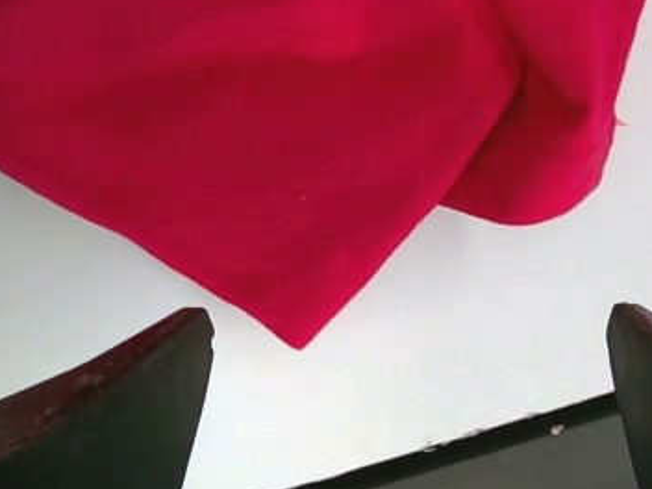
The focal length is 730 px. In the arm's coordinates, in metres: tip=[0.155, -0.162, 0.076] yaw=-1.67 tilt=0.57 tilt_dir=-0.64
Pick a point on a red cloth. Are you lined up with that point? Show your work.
Red cloth: pixel (258, 25)
Going straight down, the gripper lands at: (347, 228)
Gap right in the picture ≈ -0.018 m
Gap up in the picture ≈ 0.053 m
Picture right, in the arm's axes = (cos(yaw), sin(yaw)) = (cos(-1.67), sin(-1.67)) = (-0.099, -0.995)
Picture up, in the arm's axes = (-sin(yaw), cos(yaw)) = (0.995, -0.099)
Move = gap right * picture right + gap up * picture up = -0.018 * (-0.099, -0.995) + 0.053 * (0.995, -0.099) = (0.055, 0.013) m
New position = tip + move = (0.155, -0.162) + (0.055, 0.013) = (0.210, -0.149) m
Distance to move = sqrt(0.055^2 + 0.013^2) = 0.057 m
Lined up (within 0.02 m)? 0.057 >= 0.02, so no
